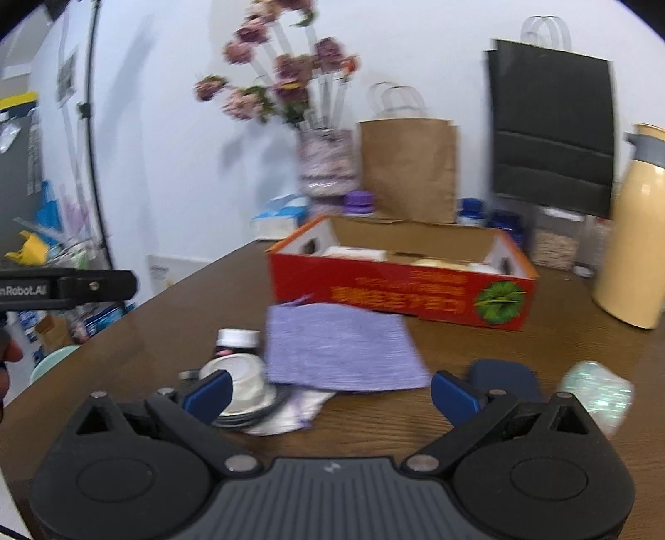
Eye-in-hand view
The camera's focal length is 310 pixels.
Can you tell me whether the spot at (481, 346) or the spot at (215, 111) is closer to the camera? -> The spot at (481, 346) is the nearer one.
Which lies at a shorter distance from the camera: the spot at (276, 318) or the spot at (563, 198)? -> Should be the spot at (276, 318).
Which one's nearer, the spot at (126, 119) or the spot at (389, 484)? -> The spot at (389, 484) sits closer.
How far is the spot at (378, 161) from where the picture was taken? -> 60.3 cm.
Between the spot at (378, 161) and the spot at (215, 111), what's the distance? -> Around 54.5 cm.
